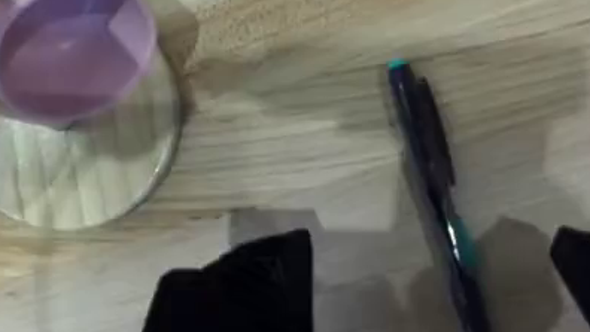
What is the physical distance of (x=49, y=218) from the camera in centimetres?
23.8

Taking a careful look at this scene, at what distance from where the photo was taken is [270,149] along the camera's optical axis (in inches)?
9.42

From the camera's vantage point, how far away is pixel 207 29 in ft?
0.80

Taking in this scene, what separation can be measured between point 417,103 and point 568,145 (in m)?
0.07

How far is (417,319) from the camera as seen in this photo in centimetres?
23.1

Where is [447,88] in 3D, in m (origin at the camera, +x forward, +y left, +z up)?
(0.234, -0.066, 0.033)

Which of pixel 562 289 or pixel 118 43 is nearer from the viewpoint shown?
pixel 118 43

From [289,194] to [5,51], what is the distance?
4.66 inches

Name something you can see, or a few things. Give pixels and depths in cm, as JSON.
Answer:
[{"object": "purple cup", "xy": [69, 43], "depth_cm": 20.6}, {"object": "round wooden coaster", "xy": [76, 157], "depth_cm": 23.7}, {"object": "black pen", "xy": [443, 209], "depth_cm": 22.5}]

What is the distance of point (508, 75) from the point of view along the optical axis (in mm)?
232

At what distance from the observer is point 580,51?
0.755 ft

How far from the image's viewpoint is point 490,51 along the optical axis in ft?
0.77

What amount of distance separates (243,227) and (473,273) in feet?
0.33

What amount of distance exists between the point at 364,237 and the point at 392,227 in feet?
0.04

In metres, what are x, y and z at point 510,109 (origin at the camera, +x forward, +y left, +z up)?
(0.231, -0.092, 0.024)

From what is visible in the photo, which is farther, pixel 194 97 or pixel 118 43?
pixel 194 97

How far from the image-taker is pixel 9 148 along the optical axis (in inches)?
9.45

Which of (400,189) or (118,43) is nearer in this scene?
(118,43)
